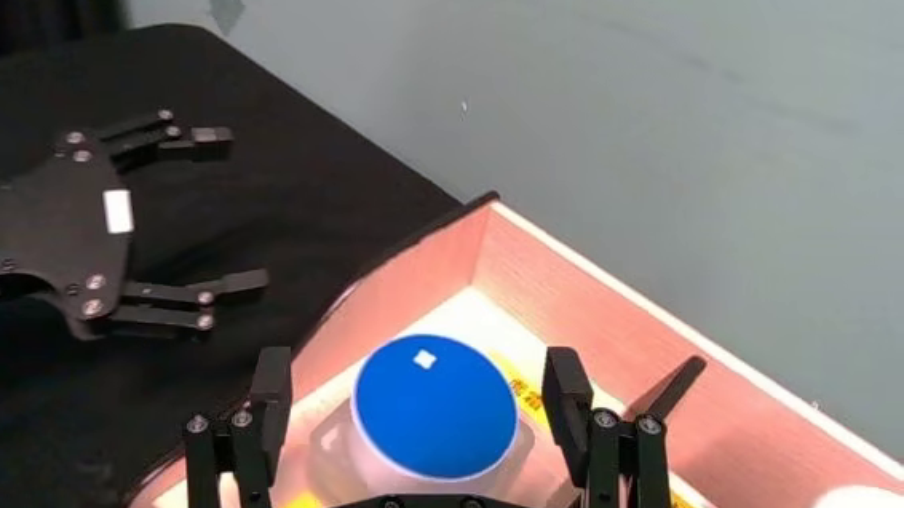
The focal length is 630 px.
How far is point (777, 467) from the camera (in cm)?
22.9
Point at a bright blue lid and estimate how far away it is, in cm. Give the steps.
Pixel: (433, 406)
Edge pixels: (361, 370), (510, 444)
Apparent span = sqrt((510 - 361)**2 + (444 - 370)**2) = 166 px
Actual span ~ 5.2 cm
Distance = focal length * actual span / apparent span = 630 * 5.2 / 166 = 19.7 cm
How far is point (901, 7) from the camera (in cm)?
28.0
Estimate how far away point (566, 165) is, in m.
0.445
